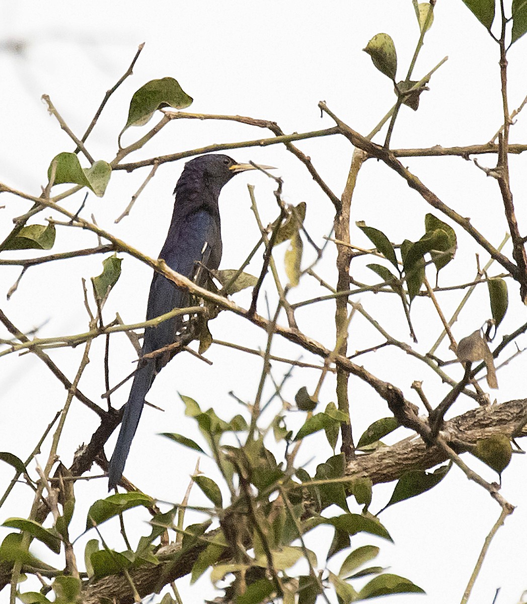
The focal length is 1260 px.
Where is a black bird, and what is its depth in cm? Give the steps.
Position in the image: (183, 260)
Edges: (110, 488), (217, 157)
Span in pixels = √((217 − 110)² + (488 − 157)²) = 348 px
Actual span ≈ 21.5 cm
Depth = focal length × actual span ÷ span in pixels = 1260 × 21.5 ÷ 348 = 77.8 cm
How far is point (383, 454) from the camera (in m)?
0.51
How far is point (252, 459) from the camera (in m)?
0.41
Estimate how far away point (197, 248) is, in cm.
77.1
